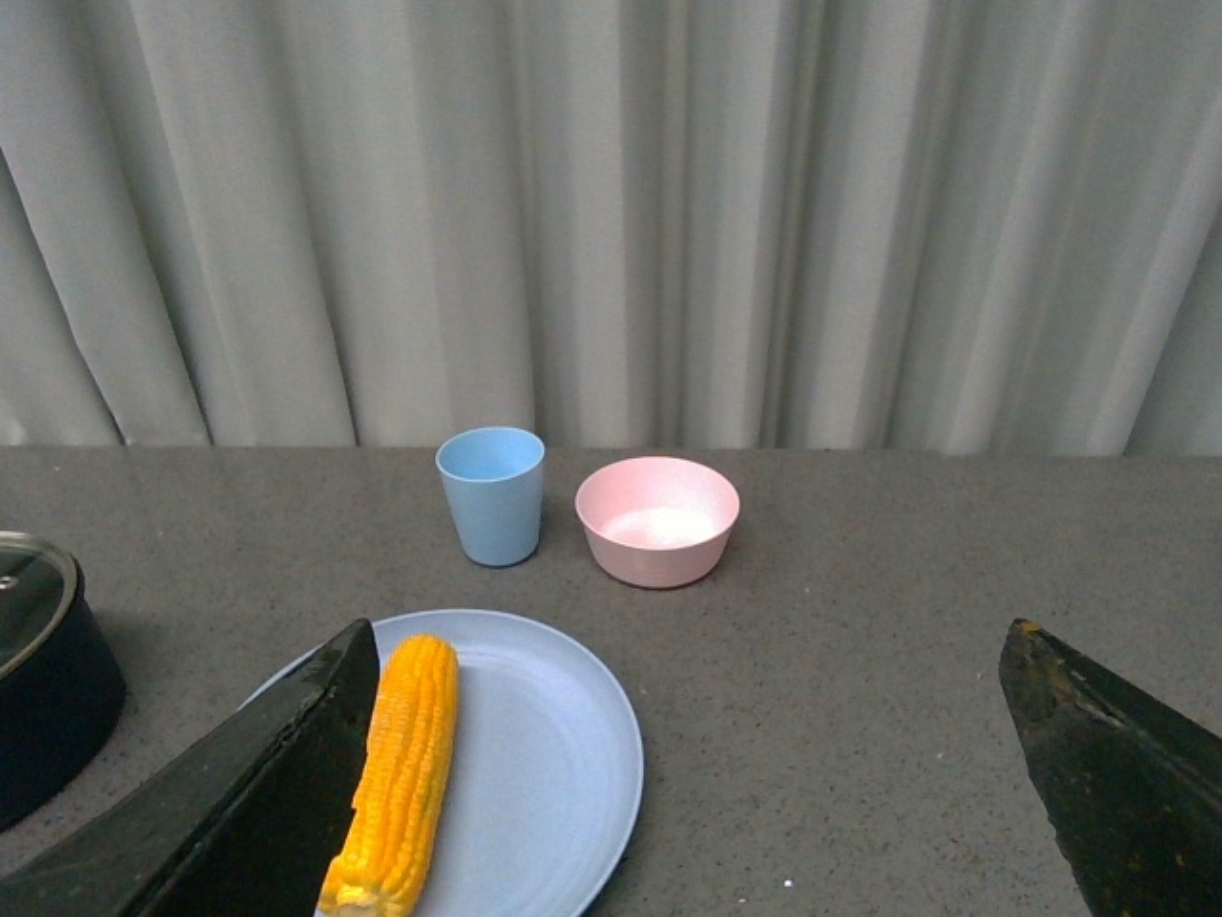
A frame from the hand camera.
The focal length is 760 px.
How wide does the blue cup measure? 6.7 cm
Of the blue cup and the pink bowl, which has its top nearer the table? The pink bowl
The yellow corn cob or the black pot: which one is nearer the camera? The yellow corn cob
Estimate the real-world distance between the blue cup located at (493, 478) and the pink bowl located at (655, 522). 13.1 cm
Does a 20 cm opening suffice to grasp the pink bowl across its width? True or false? True
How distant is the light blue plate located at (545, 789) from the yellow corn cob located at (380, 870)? 9.9 cm
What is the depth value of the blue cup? 57.9 cm
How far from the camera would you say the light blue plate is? 39.2 cm
